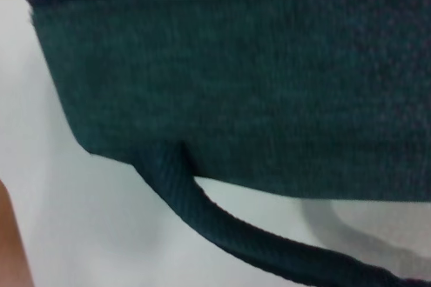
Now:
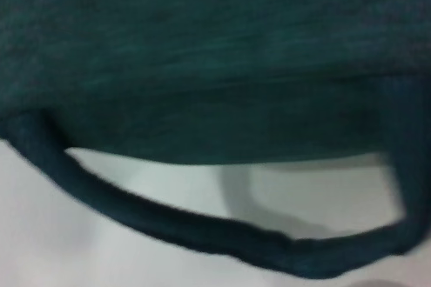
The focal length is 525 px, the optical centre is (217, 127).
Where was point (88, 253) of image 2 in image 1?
[156, 256]
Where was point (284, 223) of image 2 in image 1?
[367, 245]
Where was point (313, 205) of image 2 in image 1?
[399, 229]
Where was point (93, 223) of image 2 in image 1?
[162, 227]
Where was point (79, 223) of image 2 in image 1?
[148, 225]
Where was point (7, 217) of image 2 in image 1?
[72, 214]
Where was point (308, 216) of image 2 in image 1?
[393, 239]
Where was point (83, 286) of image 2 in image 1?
out of view
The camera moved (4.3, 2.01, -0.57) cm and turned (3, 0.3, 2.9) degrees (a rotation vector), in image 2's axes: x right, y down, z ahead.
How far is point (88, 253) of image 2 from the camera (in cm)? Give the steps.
Match in image 1: (156, 256)
Lens distortion: small
Corrected for the turn = (156, 256) rotated by (-3, -0.3, -2.9) degrees = (160, 289)
Parallax in x = 160 − 88 = 72 px
Pixels from centre = 160 − 217 = -57 px
Depth = (focal length × move right − pixels from centre × move ahead) / parallax = (525 × 4.3 − (-57) × (-0.57)) / 72 = (2257.5 − 32.49) / 72 = 2225.01 / 72 = 30.9 cm
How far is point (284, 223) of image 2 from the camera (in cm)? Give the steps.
Match in image 1: (367, 245)
Lens distortion: small
Corrected for the turn = (367, 245) rotated by (-3, -0.3, -2.9) degrees = (372, 266)
Parallax in x = 372 − 284 = 88 px
Pixels from centre = 372 − 217 = 155 px
Depth = (focal length × move right − pixels from centre × move ahead) / parallax = (525 × 4.3 − 155 × (-0.57)) / 88 = (2257.5 − (-88.35)) / 88 = 2345.85 / 88 = 26.7 cm
